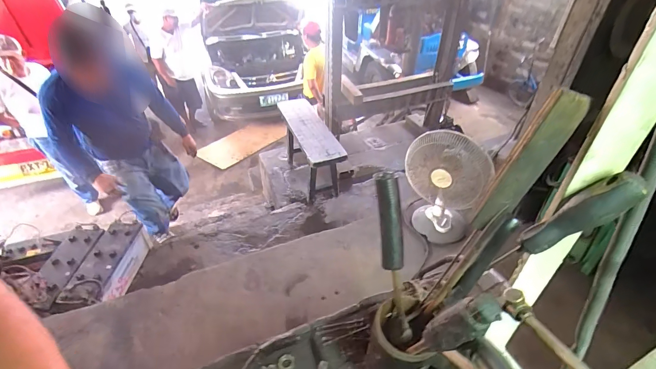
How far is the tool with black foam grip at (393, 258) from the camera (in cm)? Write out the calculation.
Opposite edges: (386, 172), (401, 344)
Actual size ~ 21.6 cm
Size in pixels = sqrt((401 - 386)**2 + (344 - 172)**2) = 173 px
Focal length ~ 340 px
Distance = focal length * actual size / size in pixels = 340 * 21.6 / 173 = 42.5 cm
